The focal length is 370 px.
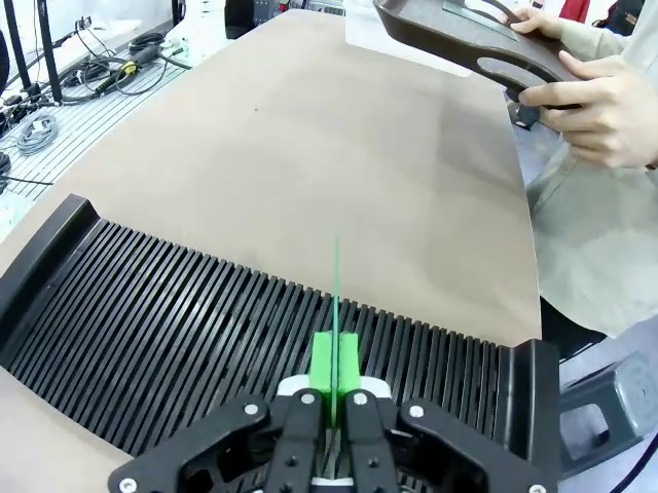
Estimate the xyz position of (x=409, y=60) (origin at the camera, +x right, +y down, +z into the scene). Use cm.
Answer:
(17.7, -42.9, 71.2)

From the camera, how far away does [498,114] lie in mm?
620

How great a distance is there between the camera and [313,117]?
0.509 metres

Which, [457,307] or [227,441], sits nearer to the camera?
[227,441]

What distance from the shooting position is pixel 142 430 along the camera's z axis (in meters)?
0.210

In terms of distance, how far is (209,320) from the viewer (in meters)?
0.270

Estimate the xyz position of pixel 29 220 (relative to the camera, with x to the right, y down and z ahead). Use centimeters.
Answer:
(-35.5, -4.2, 33.1)

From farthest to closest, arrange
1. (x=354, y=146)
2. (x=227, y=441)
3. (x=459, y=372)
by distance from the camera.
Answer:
(x=354, y=146), (x=459, y=372), (x=227, y=441)

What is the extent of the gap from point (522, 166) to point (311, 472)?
236.0cm

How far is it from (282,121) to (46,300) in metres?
0.377

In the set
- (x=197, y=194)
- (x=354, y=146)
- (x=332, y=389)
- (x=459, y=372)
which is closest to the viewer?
(x=332, y=389)

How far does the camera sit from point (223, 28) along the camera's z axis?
2.893 feet

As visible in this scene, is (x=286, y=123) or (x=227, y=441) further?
(x=286, y=123)

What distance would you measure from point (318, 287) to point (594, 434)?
1.426 m

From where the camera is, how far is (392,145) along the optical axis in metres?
0.488

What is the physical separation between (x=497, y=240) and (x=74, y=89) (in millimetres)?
1073

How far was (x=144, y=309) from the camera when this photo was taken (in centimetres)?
26.8

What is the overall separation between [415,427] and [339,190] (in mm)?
347

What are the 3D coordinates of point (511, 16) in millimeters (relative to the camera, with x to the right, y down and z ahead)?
(312, -409, 477)

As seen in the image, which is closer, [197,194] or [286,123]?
[197,194]

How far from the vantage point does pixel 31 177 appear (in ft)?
1.842

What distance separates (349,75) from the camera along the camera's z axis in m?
0.618

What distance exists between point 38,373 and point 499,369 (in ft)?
1.249
